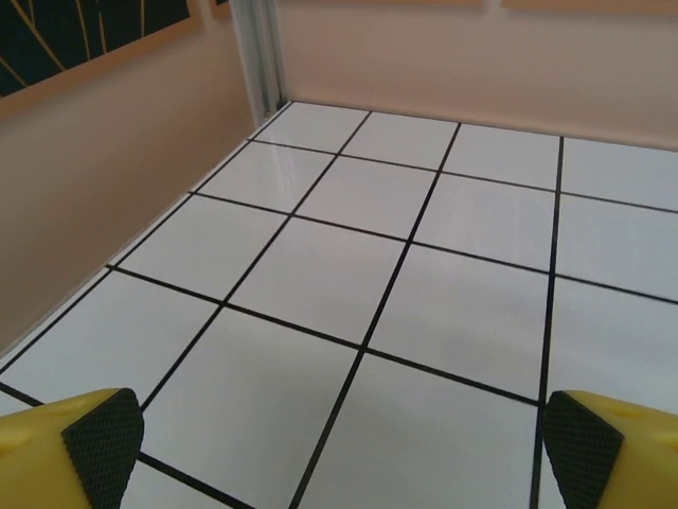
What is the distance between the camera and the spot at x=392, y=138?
43.0 centimetres
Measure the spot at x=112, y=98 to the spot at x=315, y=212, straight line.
19.0 centimetres
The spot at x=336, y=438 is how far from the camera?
21.3 centimetres
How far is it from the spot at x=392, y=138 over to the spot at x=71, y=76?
28.2 centimetres
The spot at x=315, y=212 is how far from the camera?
34.9 centimetres
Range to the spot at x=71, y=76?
30.9 centimetres
